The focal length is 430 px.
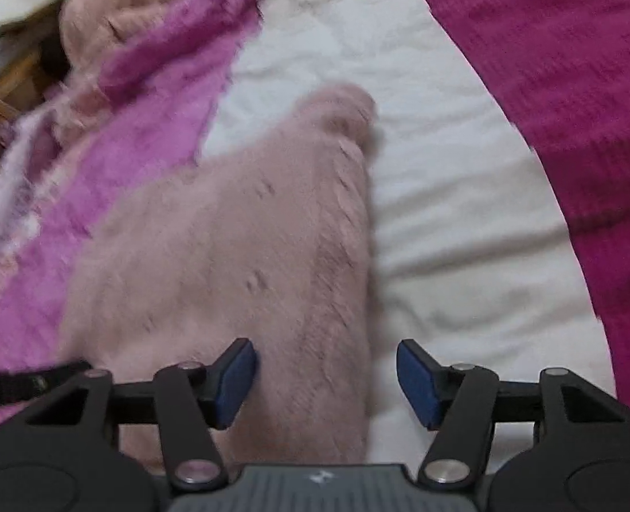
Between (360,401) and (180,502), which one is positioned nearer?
(180,502)

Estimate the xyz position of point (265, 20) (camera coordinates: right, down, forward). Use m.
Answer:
(-0.085, -0.396, 0.638)

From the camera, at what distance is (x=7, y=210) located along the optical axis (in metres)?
0.768

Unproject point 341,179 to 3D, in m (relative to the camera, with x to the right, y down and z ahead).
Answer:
(0.012, -0.036, 0.199)

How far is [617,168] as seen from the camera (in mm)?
156

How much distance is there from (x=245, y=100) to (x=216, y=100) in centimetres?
8.2

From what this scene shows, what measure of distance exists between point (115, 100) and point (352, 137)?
0.756 m

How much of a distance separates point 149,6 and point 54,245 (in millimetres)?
862

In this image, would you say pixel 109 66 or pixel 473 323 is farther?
pixel 109 66

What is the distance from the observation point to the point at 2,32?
1298mm

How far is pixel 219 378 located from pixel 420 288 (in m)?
0.112

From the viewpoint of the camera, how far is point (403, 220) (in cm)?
21.1

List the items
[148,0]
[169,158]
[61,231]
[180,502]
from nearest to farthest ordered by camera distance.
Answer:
[180,502] < [169,158] < [61,231] < [148,0]

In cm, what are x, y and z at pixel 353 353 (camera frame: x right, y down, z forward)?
(1.4, 3.6, 15.6)

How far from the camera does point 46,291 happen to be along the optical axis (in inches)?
16.67

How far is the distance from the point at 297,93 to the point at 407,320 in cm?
28.5

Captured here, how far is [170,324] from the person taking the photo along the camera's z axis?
0.663ft

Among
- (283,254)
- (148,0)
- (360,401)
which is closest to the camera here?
(360,401)

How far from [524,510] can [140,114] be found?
0.765m

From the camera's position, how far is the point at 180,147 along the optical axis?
46.7 centimetres

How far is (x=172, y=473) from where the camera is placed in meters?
0.057

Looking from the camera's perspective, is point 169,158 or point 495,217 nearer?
point 495,217

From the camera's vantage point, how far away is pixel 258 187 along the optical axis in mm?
200
